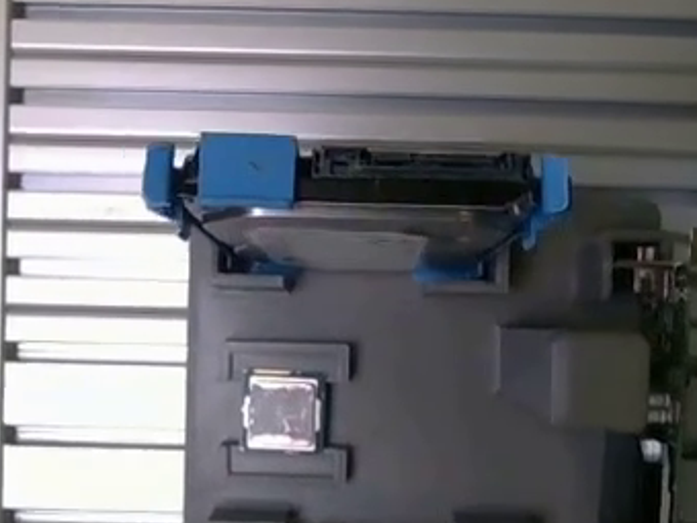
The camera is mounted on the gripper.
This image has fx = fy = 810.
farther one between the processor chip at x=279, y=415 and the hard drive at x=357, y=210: processor chip
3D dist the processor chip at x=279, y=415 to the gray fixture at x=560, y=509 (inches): 5
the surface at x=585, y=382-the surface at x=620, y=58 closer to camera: surface at x=585, y=382
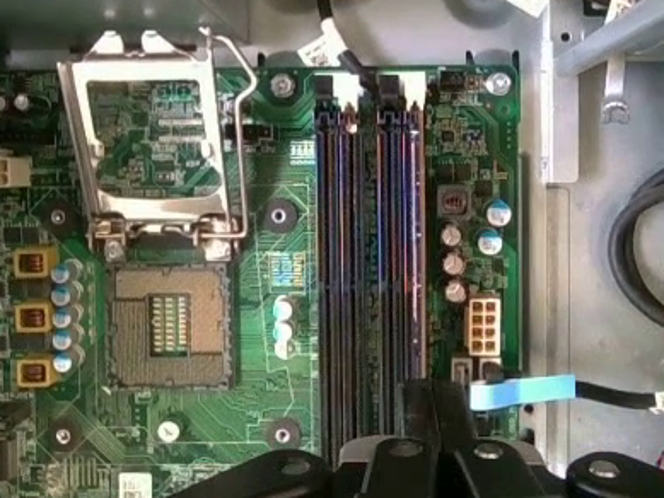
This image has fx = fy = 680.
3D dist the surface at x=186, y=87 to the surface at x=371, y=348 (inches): 4
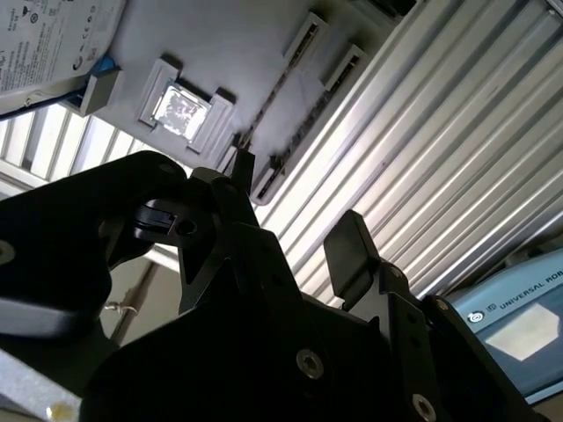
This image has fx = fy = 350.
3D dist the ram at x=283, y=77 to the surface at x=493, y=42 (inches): 6
